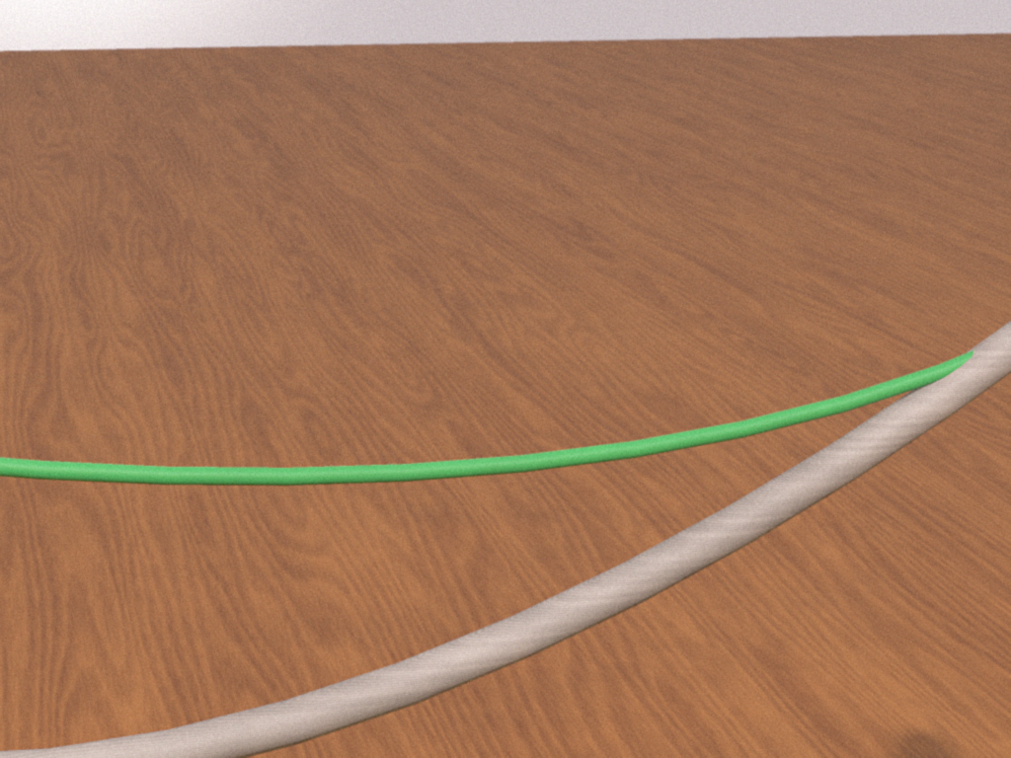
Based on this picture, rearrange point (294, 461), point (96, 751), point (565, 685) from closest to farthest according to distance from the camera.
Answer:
point (96, 751)
point (565, 685)
point (294, 461)

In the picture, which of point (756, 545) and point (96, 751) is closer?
point (96, 751)

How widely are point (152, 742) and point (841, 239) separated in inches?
78.63

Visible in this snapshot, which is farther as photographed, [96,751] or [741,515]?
[741,515]

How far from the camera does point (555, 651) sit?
1317mm

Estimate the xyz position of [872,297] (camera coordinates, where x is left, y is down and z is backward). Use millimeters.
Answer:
(-272, -60, -2251)

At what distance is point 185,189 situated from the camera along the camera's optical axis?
289.7cm

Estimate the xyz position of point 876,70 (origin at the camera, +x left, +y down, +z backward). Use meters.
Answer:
(-0.505, -0.420, -4.137)

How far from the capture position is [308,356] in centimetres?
201.9

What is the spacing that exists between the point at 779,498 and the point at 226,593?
31.69 inches

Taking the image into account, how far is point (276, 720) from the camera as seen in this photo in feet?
1.973

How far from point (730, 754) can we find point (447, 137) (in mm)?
2200

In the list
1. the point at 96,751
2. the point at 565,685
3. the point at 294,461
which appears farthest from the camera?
the point at 294,461

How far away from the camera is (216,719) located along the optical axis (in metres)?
0.601

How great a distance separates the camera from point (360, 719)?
60.8 centimetres

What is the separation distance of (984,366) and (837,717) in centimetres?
58.9

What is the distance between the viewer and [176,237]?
8.449 ft

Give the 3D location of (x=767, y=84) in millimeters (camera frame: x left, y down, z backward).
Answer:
(-340, -382, -3942)

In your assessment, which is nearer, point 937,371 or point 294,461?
point 937,371

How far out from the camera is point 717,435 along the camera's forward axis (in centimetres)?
63.1

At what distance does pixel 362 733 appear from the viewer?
1202 mm

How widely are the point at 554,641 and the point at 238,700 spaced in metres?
0.642
